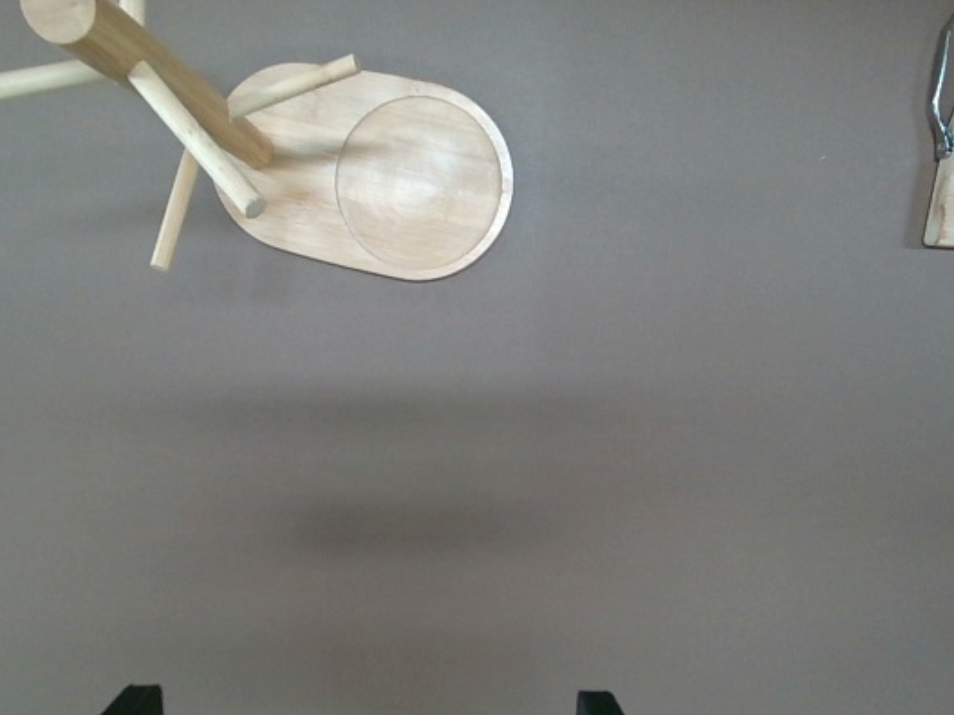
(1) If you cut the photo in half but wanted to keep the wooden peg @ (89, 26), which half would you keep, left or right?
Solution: left
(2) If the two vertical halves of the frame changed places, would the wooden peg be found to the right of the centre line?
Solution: yes
